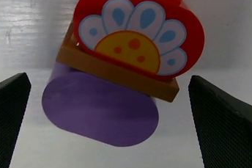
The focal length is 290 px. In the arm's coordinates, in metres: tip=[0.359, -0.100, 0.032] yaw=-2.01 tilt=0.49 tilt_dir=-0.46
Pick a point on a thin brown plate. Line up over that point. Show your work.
Thin brown plate: at (118, 71)
Spot straight below the gripper: (107, 80)
Error right in the image ≈ 0.006 m
Error up in the image ≈ 0.008 m
Image right, in the arm's axes = (cos(yaw), sin(yaw)) = (cos(-2.01), sin(-2.01)) = (-0.425, -0.905)
Image up, in the arm's axes = (-sin(yaw), cos(yaw)) = (0.905, -0.425)
Move = error right × image right + error up × image up = 0.006 × (-0.425, -0.905) + 0.008 × (0.905, -0.425) = (0.005, -0.009) m
Goal = tip + move = (0.359, -0.100) + (0.005, -0.009) = (0.364, -0.109) m
Length of the move = √(0.005² + (-0.009)²) = 0.010 m
Lined up to begin with (within 0.02 m)? 0.010 < 0.02, so yes
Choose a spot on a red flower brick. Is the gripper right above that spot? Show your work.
Red flower brick: at (138, 25)
Spot straight below the gripper: (107, 80)
Error right in the image ≈ 0.015 m
Error up in the image ≈ 0.032 m
Image right, in the arm's axes = (cos(yaw), sin(yaw)) = (cos(-2.01), sin(-2.01)) = (-0.425, -0.905)
Image up, in the arm's axes = (-sin(yaw), cos(yaw)) = (0.905, -0.425)
Move = error right × image right + error up × image up = 0.015 × (-0.425, -0.905) + 0.032 × (0.905, -0.425) = (0.023, -0.027) m
Goal = tip + move = (0.359, -0.100) + (0.023, -0.027) = (0.382, -0.127) m
Length of the move = √(0.023² + (-0.027)²) = 0.035 m
Lined up (within 0.02 m)? 0.035 ≥ 0.02, so no
